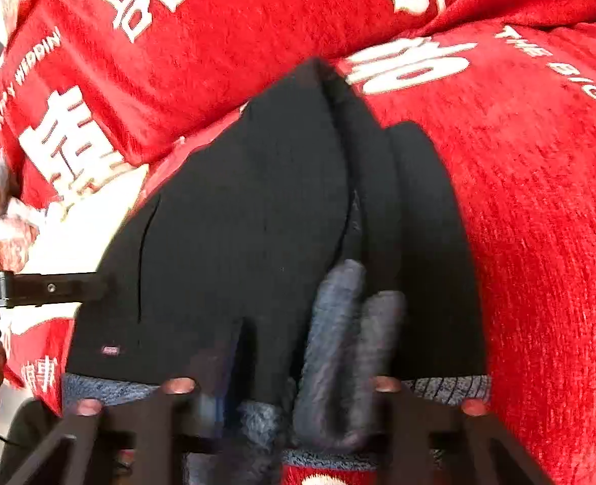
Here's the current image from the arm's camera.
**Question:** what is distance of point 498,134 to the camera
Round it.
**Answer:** Approximately 7 in.

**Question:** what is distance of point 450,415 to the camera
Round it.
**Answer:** Approximately 3 in.

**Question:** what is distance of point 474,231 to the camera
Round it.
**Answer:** Approximately 6 in.

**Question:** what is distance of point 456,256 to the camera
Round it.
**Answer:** Approximately 5 in.

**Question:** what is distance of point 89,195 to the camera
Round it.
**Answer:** Approximately 28 in.

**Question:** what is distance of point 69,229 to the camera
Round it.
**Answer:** Approximately 25 in.

